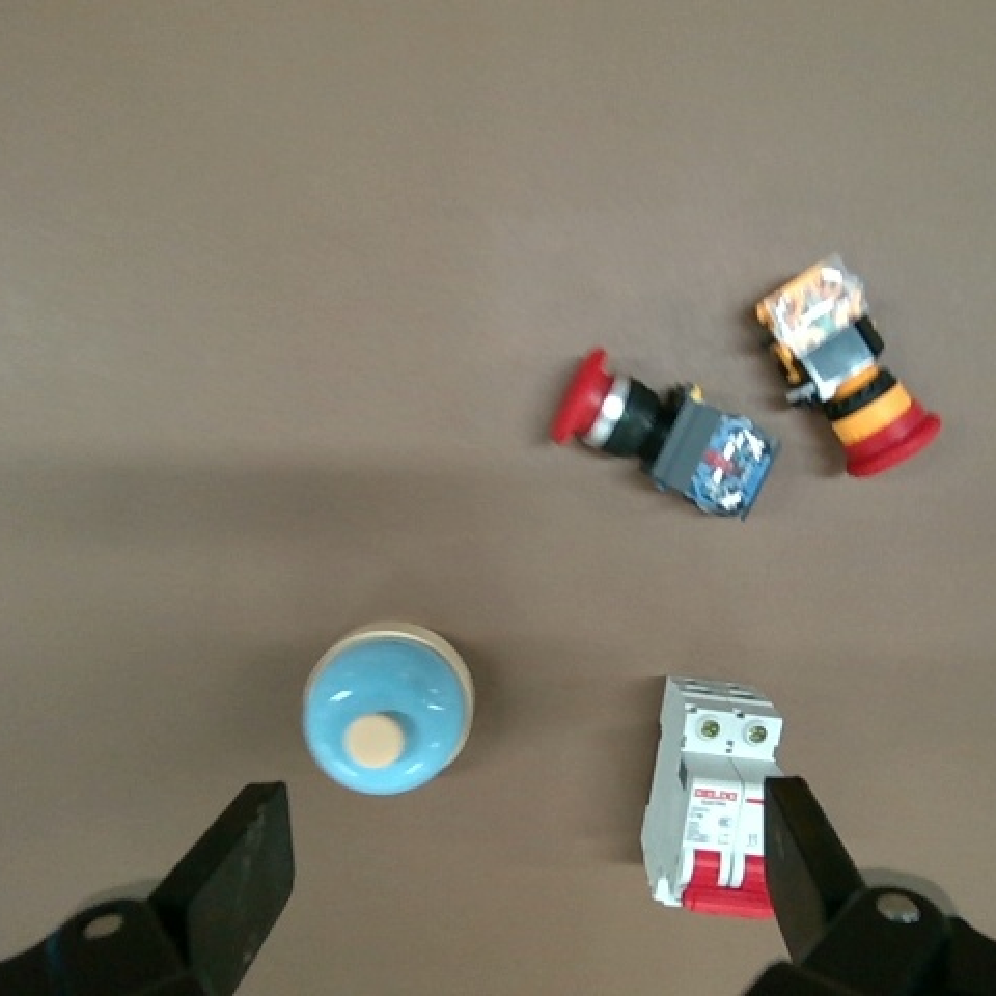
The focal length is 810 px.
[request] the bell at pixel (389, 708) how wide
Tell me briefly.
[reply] Something like 6.1cm.
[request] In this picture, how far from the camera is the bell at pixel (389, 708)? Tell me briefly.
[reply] Its depth is about 28.5cm.
